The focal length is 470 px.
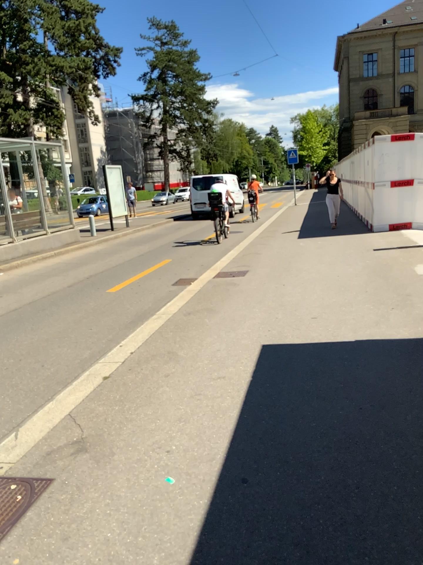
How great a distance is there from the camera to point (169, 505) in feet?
7.00

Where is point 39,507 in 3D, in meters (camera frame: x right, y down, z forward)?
(-0.81, 1.07, 2.19)

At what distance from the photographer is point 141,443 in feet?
8.79

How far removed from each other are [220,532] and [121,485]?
61 cm

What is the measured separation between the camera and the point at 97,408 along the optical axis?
3180 mm

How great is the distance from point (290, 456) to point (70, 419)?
149 centimetres

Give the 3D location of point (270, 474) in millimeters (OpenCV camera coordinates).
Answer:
(288, 951, 2289)

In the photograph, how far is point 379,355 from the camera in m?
3.65

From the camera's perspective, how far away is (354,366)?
3.46 m

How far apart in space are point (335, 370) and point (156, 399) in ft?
4.29

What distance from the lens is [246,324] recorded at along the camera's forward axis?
15.5 ft

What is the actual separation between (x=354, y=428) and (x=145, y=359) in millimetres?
1937

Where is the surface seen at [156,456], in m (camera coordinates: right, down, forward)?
(-0.30, 0.96, 2.54)

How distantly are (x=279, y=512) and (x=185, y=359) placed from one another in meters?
1.99

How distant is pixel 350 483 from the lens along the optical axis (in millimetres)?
2172

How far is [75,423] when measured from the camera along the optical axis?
9.85 feet

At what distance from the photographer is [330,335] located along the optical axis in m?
4.21
